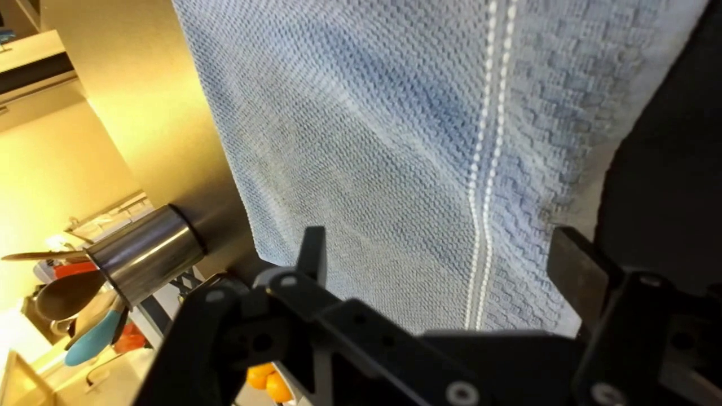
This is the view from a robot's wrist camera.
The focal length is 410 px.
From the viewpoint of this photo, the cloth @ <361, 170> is 28.5 centimetres away.
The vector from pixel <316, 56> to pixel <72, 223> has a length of 335.4 centimetres.
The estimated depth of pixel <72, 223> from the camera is 290.9 centimetres.
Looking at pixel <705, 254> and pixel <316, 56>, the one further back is pixel <316, 56>.
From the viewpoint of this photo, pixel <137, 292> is 71.7 centimetres away.
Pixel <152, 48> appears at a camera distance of 43.1 centimetres.
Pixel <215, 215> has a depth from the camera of 62.1 centimetres.
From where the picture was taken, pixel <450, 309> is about 30.7 centimetres away.
